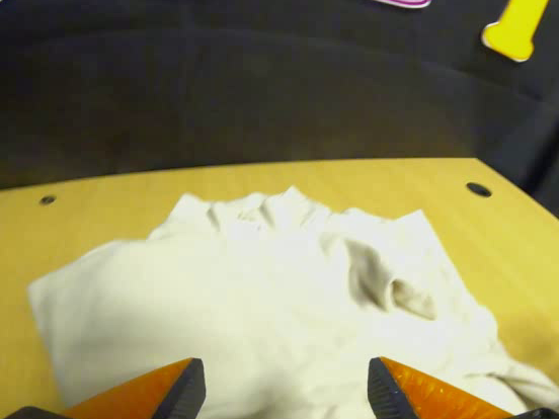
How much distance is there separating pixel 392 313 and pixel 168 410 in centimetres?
27.8

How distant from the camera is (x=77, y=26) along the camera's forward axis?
24.6 cm

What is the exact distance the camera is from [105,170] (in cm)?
42.4

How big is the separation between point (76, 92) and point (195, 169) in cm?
22.2

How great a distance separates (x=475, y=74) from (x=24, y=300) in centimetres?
75.2

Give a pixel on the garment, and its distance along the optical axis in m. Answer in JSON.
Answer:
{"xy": [272, 326], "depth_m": 0.290}

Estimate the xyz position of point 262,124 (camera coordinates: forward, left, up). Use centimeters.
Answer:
(43.9, 2.4, 13.4)

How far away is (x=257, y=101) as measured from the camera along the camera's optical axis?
0.40 meters

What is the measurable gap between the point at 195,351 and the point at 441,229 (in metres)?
0.38

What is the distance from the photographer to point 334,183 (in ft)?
1.61

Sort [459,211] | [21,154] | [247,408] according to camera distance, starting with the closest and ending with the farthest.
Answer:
[247,408] → [21,154] → [459,211]

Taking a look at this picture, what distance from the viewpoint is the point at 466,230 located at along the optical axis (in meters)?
0.44

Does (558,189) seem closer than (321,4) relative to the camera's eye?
No

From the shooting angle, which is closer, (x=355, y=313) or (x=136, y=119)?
(x=355, y=313)

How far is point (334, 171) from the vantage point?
51.8 cm

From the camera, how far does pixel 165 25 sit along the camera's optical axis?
28.6 cm

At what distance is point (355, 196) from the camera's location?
0.47 meters

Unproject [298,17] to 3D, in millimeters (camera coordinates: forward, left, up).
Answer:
(318, -19, 256)
